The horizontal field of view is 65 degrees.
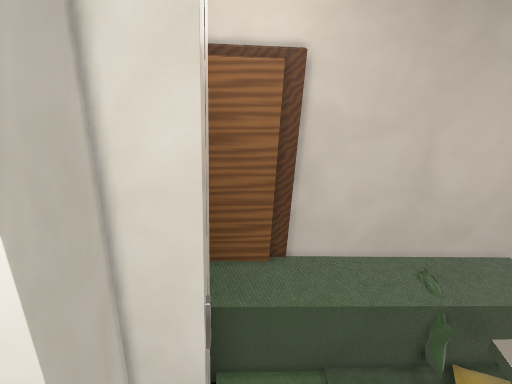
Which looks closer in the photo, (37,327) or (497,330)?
(37,327)

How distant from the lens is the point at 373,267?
2229 mm

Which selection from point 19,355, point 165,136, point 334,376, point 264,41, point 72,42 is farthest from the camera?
point 334,376

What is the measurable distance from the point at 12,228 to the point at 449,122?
1.987m

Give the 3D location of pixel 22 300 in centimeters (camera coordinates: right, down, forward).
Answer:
(-35.9, 16.7, 61.3)

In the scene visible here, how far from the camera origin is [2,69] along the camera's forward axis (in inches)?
21.58

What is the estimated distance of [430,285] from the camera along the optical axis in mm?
2089

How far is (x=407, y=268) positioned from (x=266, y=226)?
2.754 ft

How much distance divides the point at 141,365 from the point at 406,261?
1.608 meters

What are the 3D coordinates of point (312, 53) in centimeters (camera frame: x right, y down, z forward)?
(25.6, -62.9, 180.9)

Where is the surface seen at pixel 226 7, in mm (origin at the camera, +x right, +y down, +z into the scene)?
(-126, -787, 1700)

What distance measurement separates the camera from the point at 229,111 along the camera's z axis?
5.948 feet

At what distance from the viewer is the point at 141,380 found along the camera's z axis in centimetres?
130.3

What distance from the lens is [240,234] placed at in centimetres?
213.6

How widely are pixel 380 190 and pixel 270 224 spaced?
2.066 ft

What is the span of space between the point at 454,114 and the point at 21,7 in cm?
193.3

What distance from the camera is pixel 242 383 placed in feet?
6.812

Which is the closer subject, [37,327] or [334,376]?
[37,327]

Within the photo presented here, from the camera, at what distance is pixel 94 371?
3.146ft

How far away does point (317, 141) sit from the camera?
2.013m

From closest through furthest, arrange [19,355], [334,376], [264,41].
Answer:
[19,355]
[264,41]
[334,376]

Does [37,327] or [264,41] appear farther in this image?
[264,41]

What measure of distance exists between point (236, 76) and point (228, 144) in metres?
0.319
